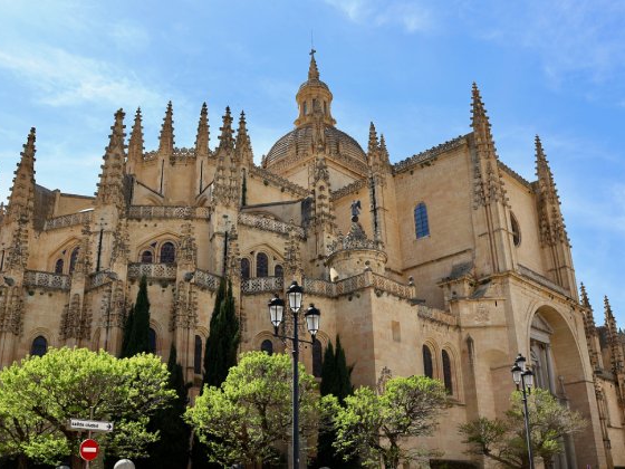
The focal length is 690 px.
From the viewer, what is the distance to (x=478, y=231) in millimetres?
42841

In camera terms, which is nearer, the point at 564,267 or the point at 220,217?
the point at 220,217

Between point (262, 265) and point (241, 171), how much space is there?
10109 millimetres

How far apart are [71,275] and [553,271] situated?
3358 centimetres

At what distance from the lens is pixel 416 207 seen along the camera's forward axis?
4693 cm

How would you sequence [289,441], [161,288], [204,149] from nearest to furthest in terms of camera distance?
1. [289,441]
2. [161,288]
3. [204,149]

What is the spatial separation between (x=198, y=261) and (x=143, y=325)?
7.69 metres

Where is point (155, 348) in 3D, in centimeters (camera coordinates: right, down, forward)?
(-692, 505, 3075)

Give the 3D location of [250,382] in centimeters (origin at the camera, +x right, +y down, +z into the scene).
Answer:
(-219, 523, 2453)

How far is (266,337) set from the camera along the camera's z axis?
32.8 meters

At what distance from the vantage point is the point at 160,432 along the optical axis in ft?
87.2

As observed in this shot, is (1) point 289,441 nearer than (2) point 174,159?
Yes

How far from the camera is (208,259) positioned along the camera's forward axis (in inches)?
1423

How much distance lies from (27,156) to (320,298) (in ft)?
60.9

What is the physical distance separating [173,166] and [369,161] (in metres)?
13.4

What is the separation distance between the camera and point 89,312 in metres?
31.4

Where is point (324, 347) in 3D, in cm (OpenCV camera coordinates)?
(57, 545, 3331)

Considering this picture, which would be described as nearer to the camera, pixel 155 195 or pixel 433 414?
pixel 433 414

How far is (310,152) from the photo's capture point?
5924cm

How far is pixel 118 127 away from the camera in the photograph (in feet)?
126

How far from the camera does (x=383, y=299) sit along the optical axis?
33423mm

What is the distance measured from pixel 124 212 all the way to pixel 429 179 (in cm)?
2050

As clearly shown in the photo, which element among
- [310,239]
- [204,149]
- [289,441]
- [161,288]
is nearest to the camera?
[289,441]
